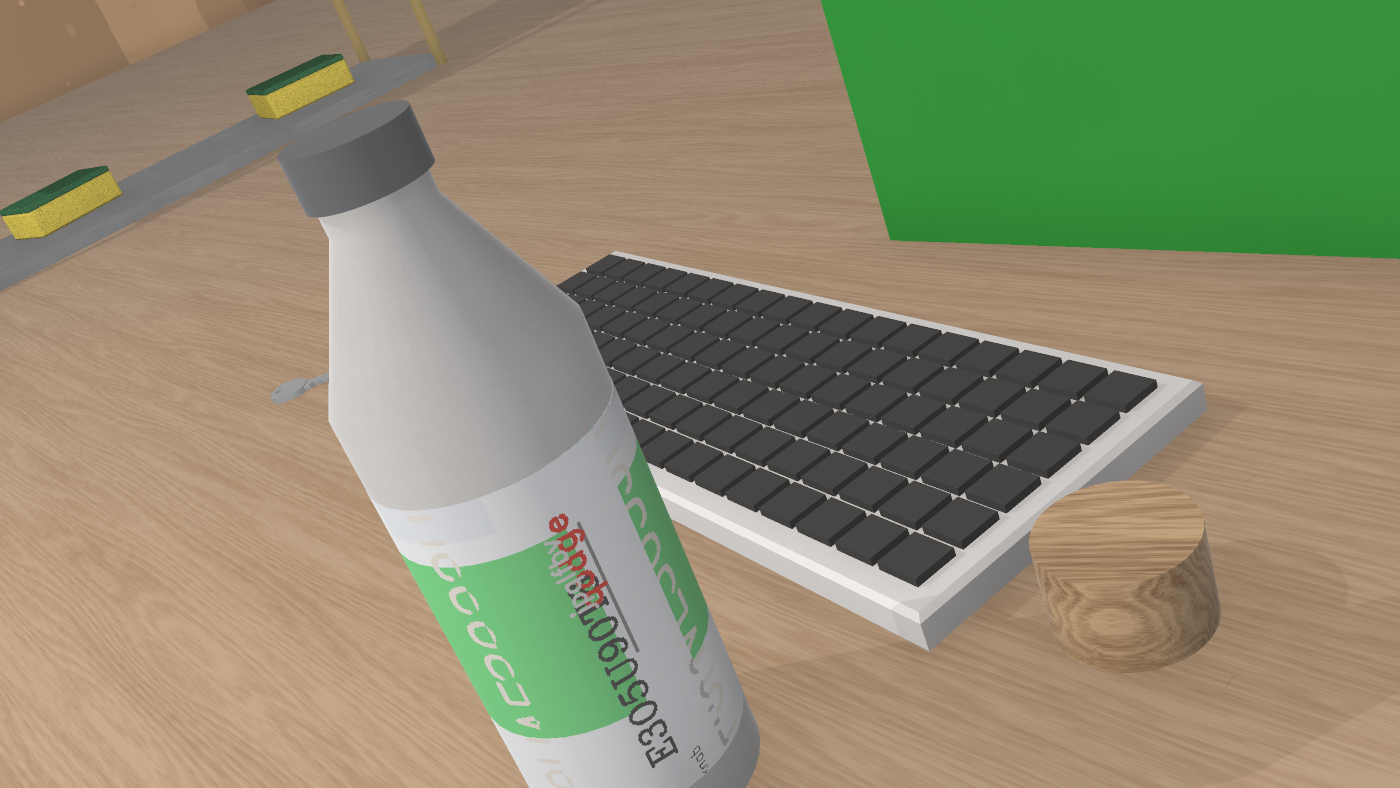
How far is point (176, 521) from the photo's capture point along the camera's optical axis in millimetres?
609

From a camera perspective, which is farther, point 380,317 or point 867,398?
point 867,398

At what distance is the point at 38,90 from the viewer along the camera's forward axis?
2690 millimetres

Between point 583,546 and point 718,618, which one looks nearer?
point 583,546

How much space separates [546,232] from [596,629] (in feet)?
1.74

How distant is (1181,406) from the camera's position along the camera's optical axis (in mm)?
400

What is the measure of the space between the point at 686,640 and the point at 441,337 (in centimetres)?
10.1

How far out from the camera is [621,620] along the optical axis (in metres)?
0.30

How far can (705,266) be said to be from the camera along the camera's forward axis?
0.66 metres

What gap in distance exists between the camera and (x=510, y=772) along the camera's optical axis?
0.37 meters

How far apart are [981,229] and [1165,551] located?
0.28 meters

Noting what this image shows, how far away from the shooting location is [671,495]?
17.76 inches

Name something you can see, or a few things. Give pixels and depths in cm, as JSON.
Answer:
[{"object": "key", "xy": [296, 388], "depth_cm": 70.0}, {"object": "cylinder", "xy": [1126, 576], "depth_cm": 31.5}]

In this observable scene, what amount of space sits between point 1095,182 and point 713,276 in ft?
0.60

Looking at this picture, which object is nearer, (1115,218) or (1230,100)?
(1230,100)

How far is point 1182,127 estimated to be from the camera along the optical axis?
0.48 m

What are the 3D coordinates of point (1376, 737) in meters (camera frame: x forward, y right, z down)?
(0.286, 0.151, 0.077)

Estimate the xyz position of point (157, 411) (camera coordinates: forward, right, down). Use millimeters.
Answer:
(755, -320, 10)
